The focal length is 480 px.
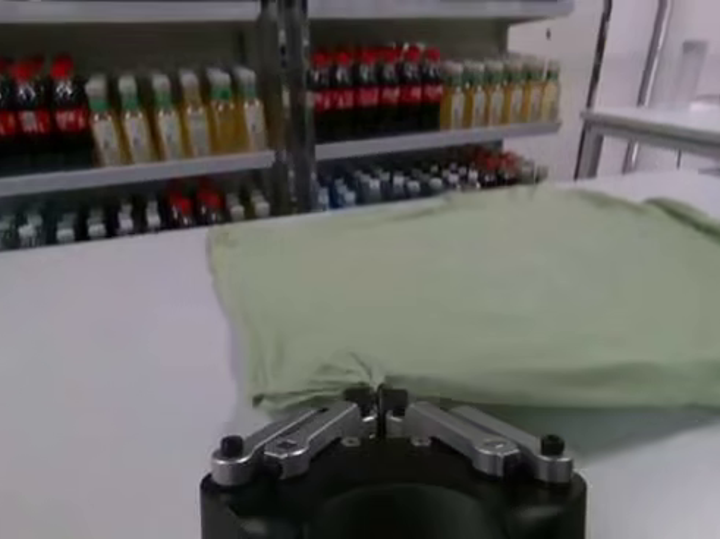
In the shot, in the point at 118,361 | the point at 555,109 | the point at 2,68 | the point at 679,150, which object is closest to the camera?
the point at 118,361

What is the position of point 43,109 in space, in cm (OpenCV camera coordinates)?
(-72.1, -36.5, 107.5)

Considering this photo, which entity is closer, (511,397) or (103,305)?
(511,397)

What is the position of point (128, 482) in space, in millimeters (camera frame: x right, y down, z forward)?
(-133, 123, 271)

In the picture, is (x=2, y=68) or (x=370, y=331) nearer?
(x=370, y=331)

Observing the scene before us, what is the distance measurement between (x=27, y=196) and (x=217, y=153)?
1.835 feet

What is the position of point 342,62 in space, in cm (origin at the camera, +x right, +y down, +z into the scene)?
(-4.9, -57.0, 132.6)

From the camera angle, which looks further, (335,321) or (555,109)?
(555,109)

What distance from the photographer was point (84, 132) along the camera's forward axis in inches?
44.39

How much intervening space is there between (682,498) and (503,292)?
0.715ft

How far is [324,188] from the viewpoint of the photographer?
5.078ft

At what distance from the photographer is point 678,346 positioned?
1.193ft

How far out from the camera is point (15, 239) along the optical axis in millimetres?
1159

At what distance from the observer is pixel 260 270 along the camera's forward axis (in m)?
0.51

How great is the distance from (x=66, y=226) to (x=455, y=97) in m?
1.15

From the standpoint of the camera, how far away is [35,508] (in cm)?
25.6

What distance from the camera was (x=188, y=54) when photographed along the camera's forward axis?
1.40 meters

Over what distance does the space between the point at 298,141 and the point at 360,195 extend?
1.116 ft

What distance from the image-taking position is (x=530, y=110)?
1585 mm

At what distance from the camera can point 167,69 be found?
133.3 cm

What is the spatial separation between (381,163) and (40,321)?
4.573ft

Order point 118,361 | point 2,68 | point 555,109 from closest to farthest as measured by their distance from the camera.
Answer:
point 118,361
point 2,68
point 555,109

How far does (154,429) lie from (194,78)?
1.10 m
